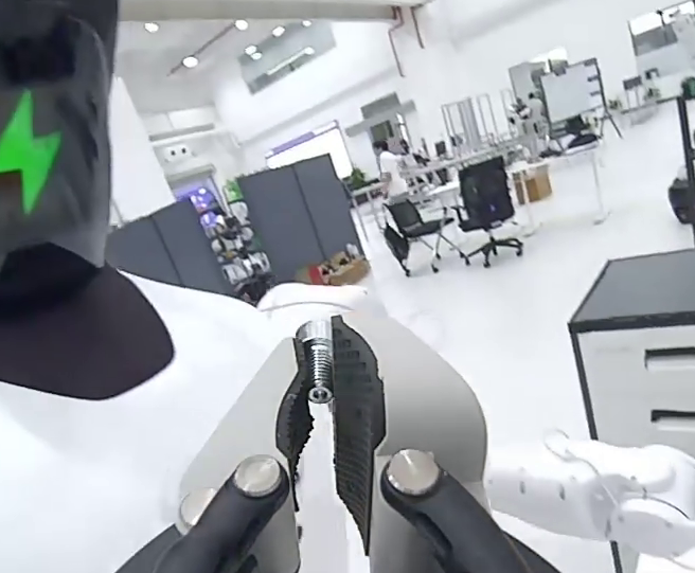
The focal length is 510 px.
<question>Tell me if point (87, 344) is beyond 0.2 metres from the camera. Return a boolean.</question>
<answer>true</answer>
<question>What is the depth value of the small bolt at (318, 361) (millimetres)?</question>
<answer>Its depth is about 123 millimetres.</answer>
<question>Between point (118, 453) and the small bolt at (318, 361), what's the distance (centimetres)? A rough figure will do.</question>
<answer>About 21 centimetres apart.</answer>
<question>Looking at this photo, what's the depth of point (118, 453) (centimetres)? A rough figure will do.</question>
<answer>I'd estimate 28 centimetres.</answer>
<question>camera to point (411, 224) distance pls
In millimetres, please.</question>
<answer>I'd say 5438 millimetres.</answer>
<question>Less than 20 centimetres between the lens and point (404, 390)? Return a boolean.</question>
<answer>true</answer>
